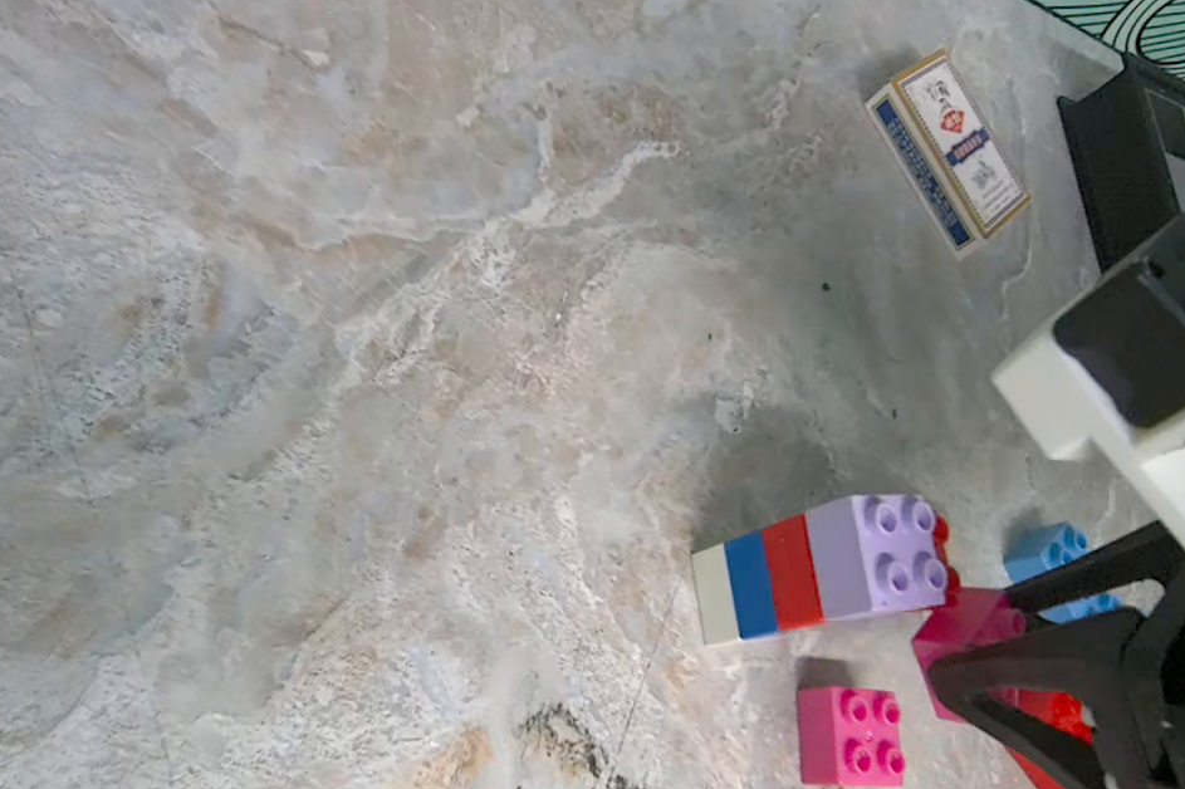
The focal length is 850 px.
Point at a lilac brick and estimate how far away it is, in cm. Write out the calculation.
Location: (873, 534)
Opposite edges: (813, 565), (933, 544)
Size in pixels = sqrt((933 - 813)^2 + (565 - 544)^2) = 122 px
Physical size: about 3.6 cm
Distance = focal length * physical size / size in pixels = 850 * 3.6 / 122 = 25.1 cm
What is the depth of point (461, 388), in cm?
28.3
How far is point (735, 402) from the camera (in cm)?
33.9
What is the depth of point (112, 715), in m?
0.213
